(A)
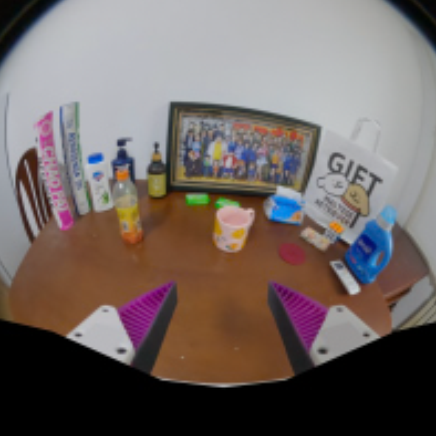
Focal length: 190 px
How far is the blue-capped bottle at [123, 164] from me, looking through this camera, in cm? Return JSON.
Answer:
{"answer_cm": 56.3}
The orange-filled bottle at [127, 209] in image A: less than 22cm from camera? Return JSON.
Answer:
{"answer": false}
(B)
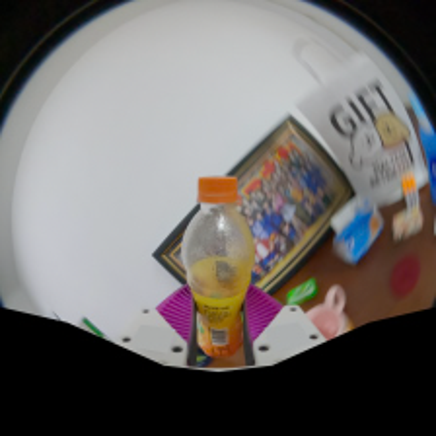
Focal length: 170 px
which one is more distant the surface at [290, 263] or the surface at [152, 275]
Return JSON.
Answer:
{"answer": "surface at [152, 275]"}
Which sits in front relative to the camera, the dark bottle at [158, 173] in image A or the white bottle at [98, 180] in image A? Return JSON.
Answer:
{"answer": "white bottle"}
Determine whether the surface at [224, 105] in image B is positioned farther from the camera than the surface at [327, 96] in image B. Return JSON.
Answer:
{"answer": true}
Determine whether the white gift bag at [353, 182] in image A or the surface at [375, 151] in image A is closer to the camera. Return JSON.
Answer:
{"answer": "surface at [375, 151] in image A"}
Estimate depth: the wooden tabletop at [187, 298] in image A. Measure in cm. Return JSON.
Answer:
{"answer_cm": 40.2}
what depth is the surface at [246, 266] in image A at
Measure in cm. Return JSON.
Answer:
{"answer_cm": 49.3}
